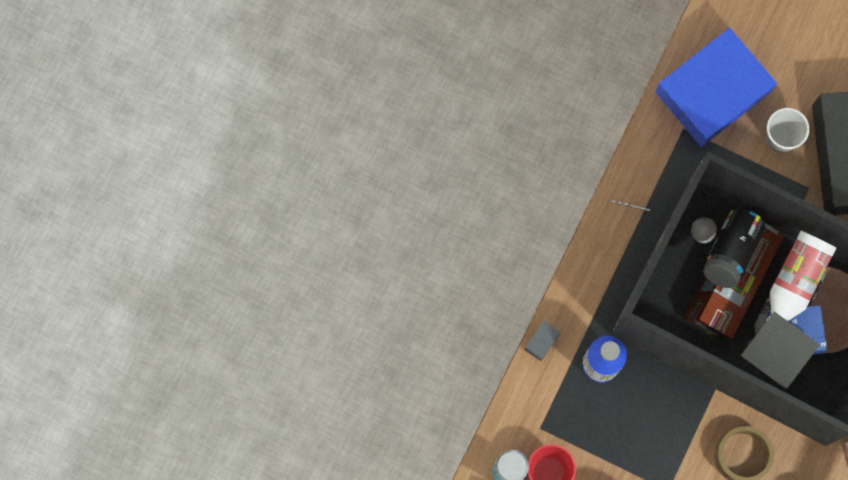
What's the depth of pixel (55, 405) in this frame, in meters? No need to be exact. Leave out the unit.
=> 4.4
What is the depth value of the cup located at (786, 130), in meters? No need to be exact. Leave out the unit.
=> 3.7
Estimate depth: the bottle located at (800, 275). Give it in meters. No need to be exact. Leave out the unit.
=> 3.5
